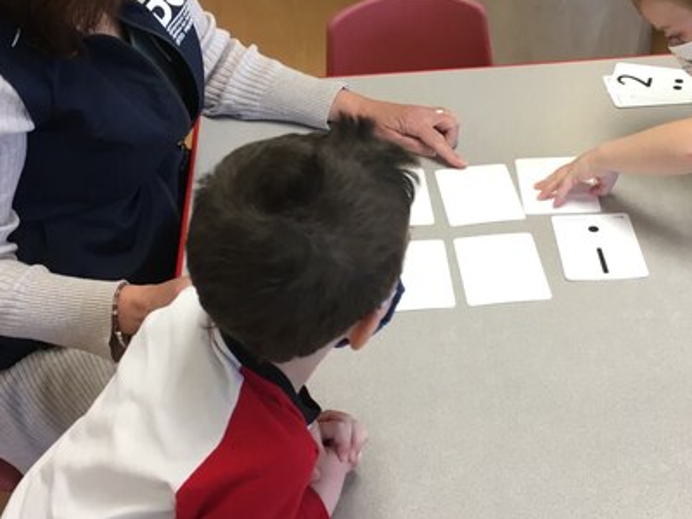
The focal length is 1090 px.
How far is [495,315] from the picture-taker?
116 cm

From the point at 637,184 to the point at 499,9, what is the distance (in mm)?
1423

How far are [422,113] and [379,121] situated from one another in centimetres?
6

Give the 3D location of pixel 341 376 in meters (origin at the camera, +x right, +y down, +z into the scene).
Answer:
(0.00, 0.12, 1.10)

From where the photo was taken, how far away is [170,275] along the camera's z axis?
1.43m

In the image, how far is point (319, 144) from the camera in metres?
0.79

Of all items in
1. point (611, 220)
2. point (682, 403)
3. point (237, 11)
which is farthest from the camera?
point (237, 11)

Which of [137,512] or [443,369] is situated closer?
[137,512]

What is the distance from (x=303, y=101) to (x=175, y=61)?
0.23 m

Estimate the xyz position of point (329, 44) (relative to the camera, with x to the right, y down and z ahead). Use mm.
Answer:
(-26, -350, 1757)

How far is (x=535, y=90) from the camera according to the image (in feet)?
5.05

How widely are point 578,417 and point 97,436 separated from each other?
1.45ft

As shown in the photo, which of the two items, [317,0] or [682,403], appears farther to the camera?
[317,0]

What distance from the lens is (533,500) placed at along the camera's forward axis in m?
0.95

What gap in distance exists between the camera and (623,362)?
1.09m

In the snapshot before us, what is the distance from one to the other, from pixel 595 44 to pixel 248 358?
1.99 metres

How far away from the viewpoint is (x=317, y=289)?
2.46 ft

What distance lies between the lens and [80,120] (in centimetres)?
118

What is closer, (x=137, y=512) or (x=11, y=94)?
(x=137, y=512)

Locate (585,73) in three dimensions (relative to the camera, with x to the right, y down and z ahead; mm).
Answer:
(351, -272, 1570)

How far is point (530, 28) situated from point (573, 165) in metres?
1.40

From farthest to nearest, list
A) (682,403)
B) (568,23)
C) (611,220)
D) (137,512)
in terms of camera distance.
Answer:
(568,23)
(611,220)
(682,403)
(137,512)

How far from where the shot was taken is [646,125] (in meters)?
1.44
